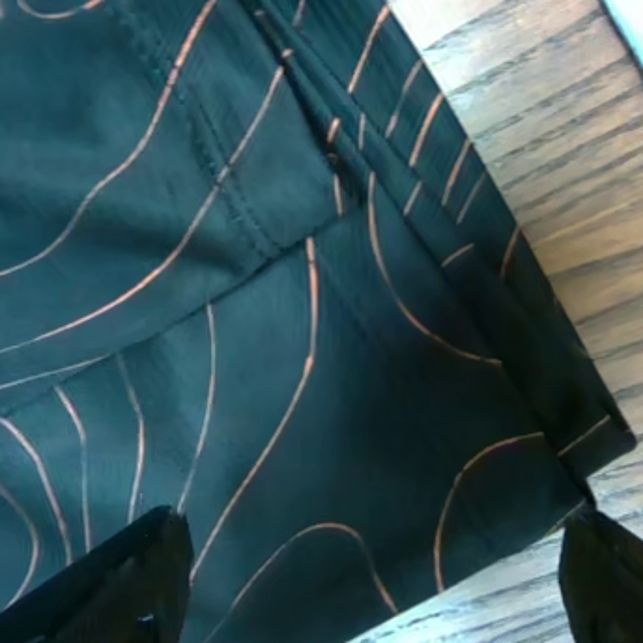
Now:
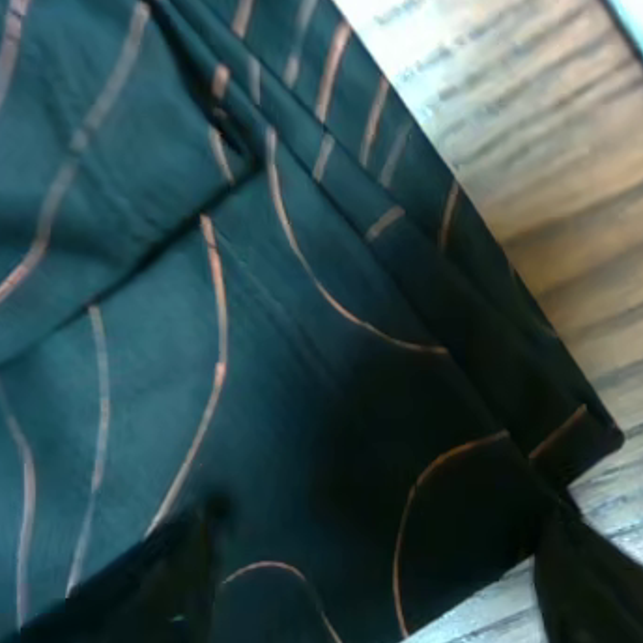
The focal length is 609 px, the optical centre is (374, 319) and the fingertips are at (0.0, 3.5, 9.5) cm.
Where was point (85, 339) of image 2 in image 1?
[200, 331]
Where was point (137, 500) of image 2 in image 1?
[231, 465]
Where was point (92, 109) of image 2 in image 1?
[236, 149]
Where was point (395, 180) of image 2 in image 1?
[468, 220]
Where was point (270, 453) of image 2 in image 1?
[343, 434]
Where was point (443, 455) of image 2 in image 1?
[489, 447]
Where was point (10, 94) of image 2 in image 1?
[162, 130]
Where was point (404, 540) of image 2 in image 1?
[448, 514]
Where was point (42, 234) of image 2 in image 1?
[181, 244]
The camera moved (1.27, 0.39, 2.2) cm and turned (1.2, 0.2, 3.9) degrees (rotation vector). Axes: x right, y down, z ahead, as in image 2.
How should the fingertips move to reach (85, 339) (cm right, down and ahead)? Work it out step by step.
Match in image 1: (200, 331)
Lens distortion: small
Corrected for the turn = (200, 331) rotated by (-1.2, -0.2, -3.9) degrees = (199, 356)
Parallax in x = 199 - 85 = 114 px
Pixels from centre = 199 - 374 = -175 px
Depth = (focal length * move right - pixels from centre * move ahead) / parallax = (609 * 1.27 - (-175) * 2.2) / 114 = (773.43 - (-385)) / 114 = 1158.43 / 114 = 10.2 cm
Right of the camera = (x - centre x) * depth / focal length = (85 - 374) * 10.2 / 609 = -4.8 cm
Down from the camera = (y - centre y) * depth / focal length = (339 - 319) * 10.2 / 609 = 0.3 cm
From the fingertips = (right, down, depth) - fingertips = (-4.8, 0.3, 10.2) - (0.0, 3.5, 9.5) = (-4.8, -3.2, 0.7) cm
If I closed now, would that point be between the fingertips? no
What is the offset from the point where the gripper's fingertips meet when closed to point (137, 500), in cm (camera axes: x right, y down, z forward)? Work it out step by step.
Match in image 1: (231, 465)
Lens distortion: small
Corrected for the turn = (231, 465) rotated by (-1.2, -0.2, -3.9) degrees = (239, 488)
Parallax in x = 239 - 137 = 102 px
Pixels from centre = 239 - 374 = -135 px
Depth = (focal length * move right - pixels from centre * move ahead) / parallax = (609 * 1.27 - (-135) * 2.2) / 102 = (773.43 - (-297)) / 102 = 1070.43 / 102 = 10.5 cm
Right of the camera = (x - centre x) * depth / focal length = (137 - 374) * 10.5 / 609 = -4.1 cm
Down from the camera = (y - centre y) * depth / focal length = (500 - 319) * 10.5 / 609 = 3.1 cm
From the fingertips = (right, down, depth) - fingertips = (-4.1, 3.1, 10.5) - (0.0, 3.5, 9.5) = (-4.1, -0.4, 1.0) cm
If I closed now, would that point be between the fingertips? maybe
